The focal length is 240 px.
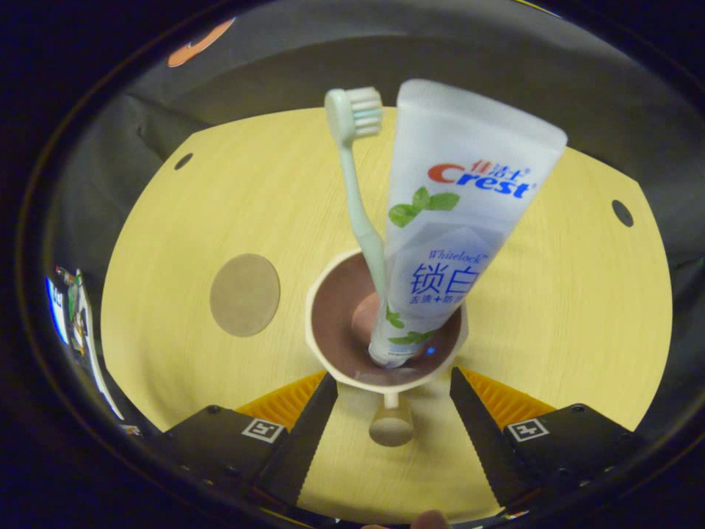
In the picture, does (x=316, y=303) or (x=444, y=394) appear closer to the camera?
(x=316, y=303)

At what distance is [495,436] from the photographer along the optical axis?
5.6 centimetres

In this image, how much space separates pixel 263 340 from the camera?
0.666ft

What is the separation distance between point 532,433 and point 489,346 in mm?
129

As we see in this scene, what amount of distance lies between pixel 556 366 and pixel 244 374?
29.2 cm

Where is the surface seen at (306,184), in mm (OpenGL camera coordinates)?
(-56, 106, -265)

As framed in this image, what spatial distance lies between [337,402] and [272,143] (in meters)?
0.390

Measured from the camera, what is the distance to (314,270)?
21.9 cm

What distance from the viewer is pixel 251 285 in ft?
0.744

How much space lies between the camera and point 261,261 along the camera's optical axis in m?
0.235

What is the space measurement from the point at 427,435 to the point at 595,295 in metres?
0.232

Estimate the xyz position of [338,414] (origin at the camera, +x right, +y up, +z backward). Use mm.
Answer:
(-17, -138, -165)

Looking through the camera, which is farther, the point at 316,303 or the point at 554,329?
the point at 554,329

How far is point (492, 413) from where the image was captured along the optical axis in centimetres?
7.2

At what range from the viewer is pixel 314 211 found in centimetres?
24.6

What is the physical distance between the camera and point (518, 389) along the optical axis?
142mm

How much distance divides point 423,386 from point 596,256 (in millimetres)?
250

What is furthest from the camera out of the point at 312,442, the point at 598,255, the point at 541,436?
the point at 598,255

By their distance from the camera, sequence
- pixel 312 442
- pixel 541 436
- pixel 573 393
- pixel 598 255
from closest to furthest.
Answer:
pixel 541 436 → pixel 312 442 → pixel 573 393 → pixel 598 255

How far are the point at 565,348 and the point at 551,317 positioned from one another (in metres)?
0.039

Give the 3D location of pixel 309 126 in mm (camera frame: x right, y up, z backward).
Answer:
(-77, 246, -322)

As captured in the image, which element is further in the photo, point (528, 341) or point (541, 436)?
point (528, 341)

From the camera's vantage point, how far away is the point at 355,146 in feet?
0.922
